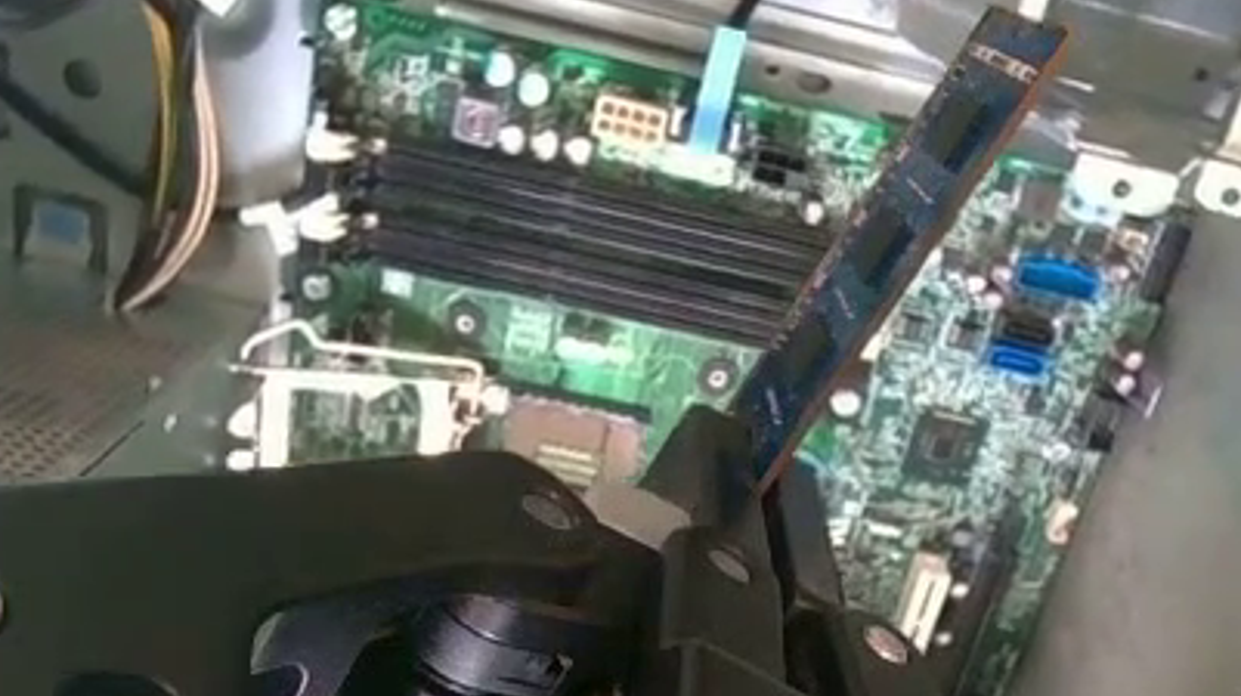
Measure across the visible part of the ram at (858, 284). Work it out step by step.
Real size ~ 5.8 cm
Opposite edges: (753, 447), (1032, 20)
Size in the image = sqrt((1032 - 753)**2 + (447 - 20)**2) = 510 px
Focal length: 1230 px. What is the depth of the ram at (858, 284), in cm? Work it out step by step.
Depth = focal length * real size / size in the image = 1230 * 5.8 / 510 = 14.0 cm
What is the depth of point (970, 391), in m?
0.36
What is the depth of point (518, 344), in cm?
35.8
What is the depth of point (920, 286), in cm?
34.8
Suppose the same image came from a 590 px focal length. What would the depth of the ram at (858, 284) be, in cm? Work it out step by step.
Depth = focal length * real size / size in the image = 590 * 5.8 / 510 = 6.7 cm
